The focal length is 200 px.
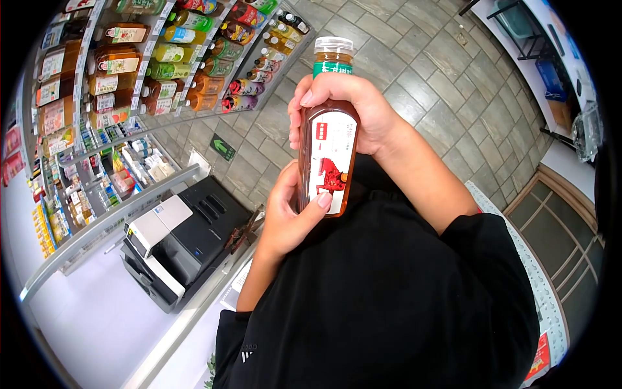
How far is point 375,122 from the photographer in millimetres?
177

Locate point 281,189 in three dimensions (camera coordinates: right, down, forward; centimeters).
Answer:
(-3.5, -0.1, 25.5)

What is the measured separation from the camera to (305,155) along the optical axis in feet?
0.665

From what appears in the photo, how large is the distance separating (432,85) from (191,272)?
2153 mm

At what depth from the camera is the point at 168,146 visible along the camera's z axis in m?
1.808

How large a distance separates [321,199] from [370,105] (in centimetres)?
11.1

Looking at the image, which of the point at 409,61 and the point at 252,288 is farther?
the point at 409,61

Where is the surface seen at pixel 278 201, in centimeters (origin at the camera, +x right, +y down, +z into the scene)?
(-3.8, 1.5, 25.2)

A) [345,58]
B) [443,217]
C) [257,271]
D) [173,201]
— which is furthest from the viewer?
[173,201]

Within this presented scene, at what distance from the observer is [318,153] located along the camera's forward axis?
0.195 m

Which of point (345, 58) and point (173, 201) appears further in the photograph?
point (173, 201)

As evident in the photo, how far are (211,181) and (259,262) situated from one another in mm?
1653

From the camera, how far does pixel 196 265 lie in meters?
1.193

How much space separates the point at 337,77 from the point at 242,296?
382 mm

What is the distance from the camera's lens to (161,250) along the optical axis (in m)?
1.265

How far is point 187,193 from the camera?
55.85 inches

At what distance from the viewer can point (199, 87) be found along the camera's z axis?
2.563ft

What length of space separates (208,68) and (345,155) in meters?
0.900

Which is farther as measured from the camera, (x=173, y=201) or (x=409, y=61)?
(x=173, y=201)

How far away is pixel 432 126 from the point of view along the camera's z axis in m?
1.088

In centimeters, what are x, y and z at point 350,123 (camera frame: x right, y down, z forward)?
(4.1, -6.5, 18.3)

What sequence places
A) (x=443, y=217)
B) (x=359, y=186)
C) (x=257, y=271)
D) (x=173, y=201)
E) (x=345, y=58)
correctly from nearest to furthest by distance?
(x=345, y=58)
(x=443, y=217)
(x=257, y=271)
(x=359, y=186)
(x=173, y=201)

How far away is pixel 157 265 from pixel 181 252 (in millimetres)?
222
